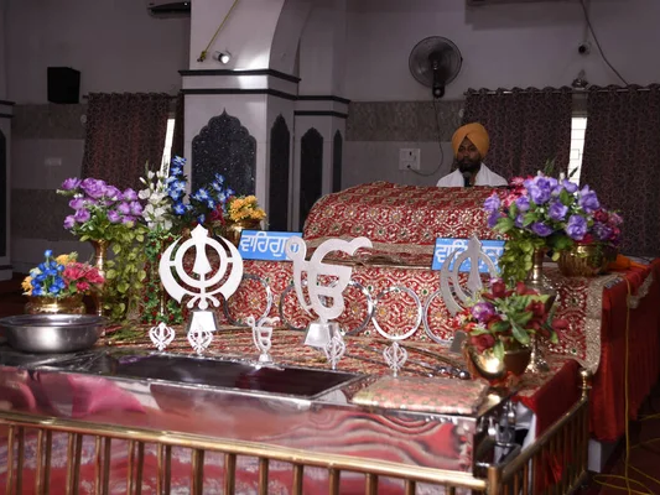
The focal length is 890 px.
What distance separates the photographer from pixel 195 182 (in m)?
8.20

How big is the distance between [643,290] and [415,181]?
5.40 m

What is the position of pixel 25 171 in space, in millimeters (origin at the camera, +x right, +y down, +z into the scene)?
(-4171, -1043, 12146)

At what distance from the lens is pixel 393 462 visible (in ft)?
8.25

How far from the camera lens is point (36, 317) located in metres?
3.60

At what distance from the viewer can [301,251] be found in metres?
3.99

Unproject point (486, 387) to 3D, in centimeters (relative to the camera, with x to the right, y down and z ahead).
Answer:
(48, 43, 274)

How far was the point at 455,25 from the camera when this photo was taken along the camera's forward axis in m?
9.81

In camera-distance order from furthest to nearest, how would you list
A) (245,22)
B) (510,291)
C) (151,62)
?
(151,62)
(245,22)
(510,291)

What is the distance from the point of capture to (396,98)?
10.1 m

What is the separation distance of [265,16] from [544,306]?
5.40 m

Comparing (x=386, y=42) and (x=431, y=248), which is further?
(x=386, y=42)

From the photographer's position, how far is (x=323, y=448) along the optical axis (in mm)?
2639

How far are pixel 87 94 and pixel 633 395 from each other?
879 centimetres

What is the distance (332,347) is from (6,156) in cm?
927

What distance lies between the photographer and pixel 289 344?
13.2ft

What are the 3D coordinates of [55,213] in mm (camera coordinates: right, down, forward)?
(-3694, -458, 11917)

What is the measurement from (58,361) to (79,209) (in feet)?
4.62

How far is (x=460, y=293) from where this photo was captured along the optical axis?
3.79 m

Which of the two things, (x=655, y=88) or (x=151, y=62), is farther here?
(x=151, y=62)

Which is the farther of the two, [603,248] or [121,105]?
[121,105]

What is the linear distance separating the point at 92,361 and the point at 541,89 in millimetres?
7120

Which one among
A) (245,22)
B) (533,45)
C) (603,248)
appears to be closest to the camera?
(603,248)
